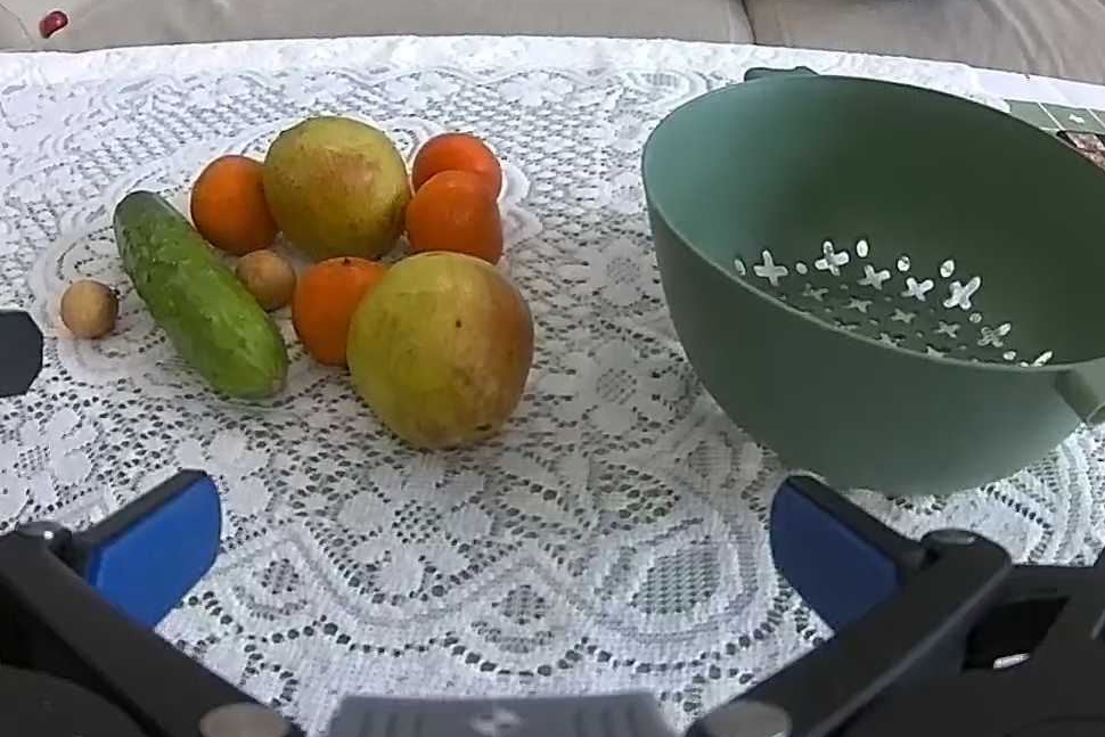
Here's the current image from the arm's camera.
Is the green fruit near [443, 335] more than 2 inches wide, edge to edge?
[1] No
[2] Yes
[2] Yes

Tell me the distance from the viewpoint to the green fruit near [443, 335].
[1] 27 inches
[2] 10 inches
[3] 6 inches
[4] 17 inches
[2] 10 inches

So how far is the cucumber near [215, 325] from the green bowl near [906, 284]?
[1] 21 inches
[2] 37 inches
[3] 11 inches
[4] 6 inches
[3] 11 inches

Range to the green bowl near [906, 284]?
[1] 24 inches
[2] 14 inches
[2] 14 inches

